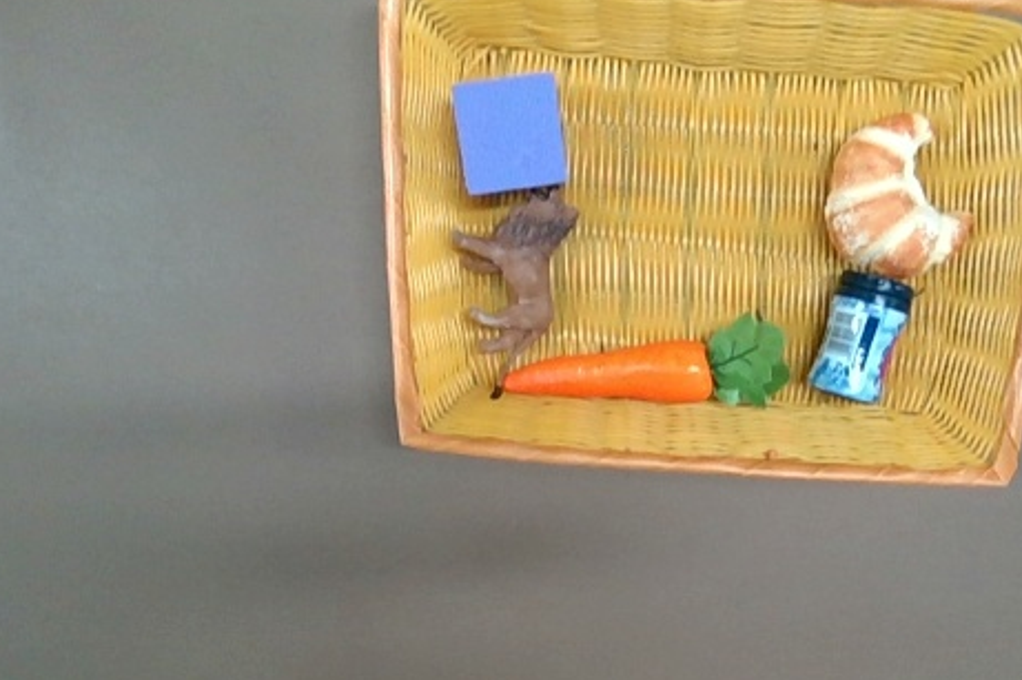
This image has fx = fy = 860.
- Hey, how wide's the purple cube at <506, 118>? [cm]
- About 5.9 cm, judging by the image.
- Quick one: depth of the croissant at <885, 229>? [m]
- Depth: 0.521 m.
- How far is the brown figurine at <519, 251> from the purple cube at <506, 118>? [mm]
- About 82 mm, straight-line.
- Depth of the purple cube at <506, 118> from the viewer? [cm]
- Depth: 49.2 cm.
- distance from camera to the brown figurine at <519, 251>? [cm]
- Roughly 54.3 cm.
